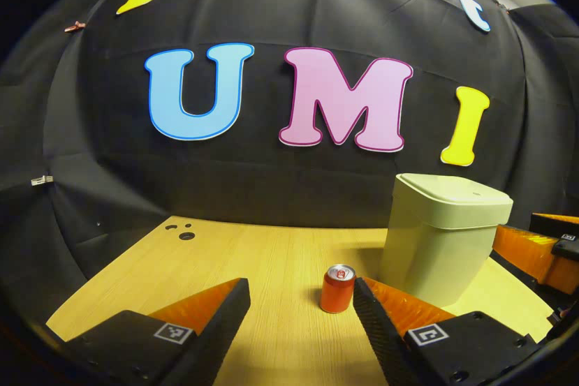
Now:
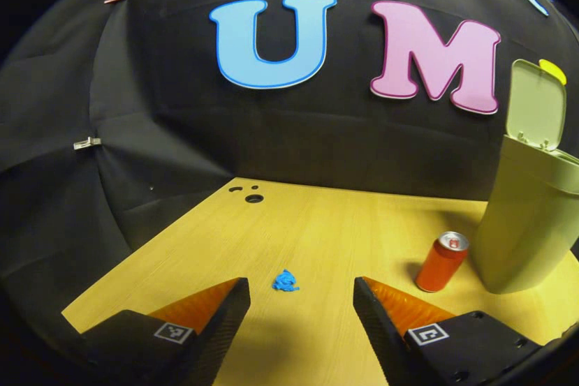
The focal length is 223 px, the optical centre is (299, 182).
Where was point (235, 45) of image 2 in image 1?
[164, 97]
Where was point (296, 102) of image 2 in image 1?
[216, 152]
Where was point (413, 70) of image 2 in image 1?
[318, 117]
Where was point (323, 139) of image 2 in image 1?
[240, 182]
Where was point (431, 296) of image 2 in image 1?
[334, 316]
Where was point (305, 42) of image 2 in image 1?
[223, 95]
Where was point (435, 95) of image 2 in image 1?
[339, 140]
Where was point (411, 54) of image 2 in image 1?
[317, 102]
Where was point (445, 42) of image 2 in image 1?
[351, 86]
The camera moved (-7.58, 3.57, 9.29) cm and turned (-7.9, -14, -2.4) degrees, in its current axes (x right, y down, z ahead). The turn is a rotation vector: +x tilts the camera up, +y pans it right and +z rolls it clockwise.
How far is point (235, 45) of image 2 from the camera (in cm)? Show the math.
In image 1: (164, 97)
Lens distortion: too large to triangulate
Depth by eye ~ 47.1 cm
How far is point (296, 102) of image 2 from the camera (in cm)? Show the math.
In image 1: (216, 152)
Lens distortion: too large to triangulate
Depth by eye ~ 54.1 cm
